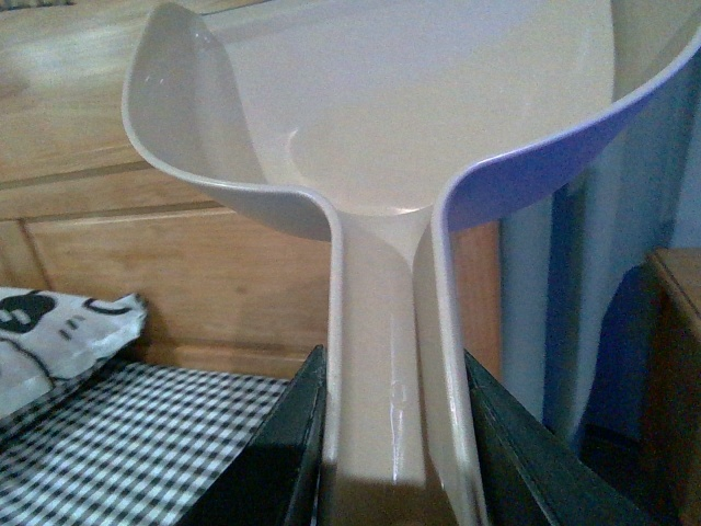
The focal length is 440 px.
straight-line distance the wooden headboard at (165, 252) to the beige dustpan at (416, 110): 0.53 m
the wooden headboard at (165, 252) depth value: 0.64 m
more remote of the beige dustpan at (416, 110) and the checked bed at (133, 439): the checked bed
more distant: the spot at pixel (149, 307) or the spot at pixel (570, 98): the spot at pixel (149, 307)
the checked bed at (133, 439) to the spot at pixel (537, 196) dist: 0.55 m
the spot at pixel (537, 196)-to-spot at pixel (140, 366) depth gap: 0.56 m
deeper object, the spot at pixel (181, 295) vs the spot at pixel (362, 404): the spot at pixel (181, 295)
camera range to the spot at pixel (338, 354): 0.09 m
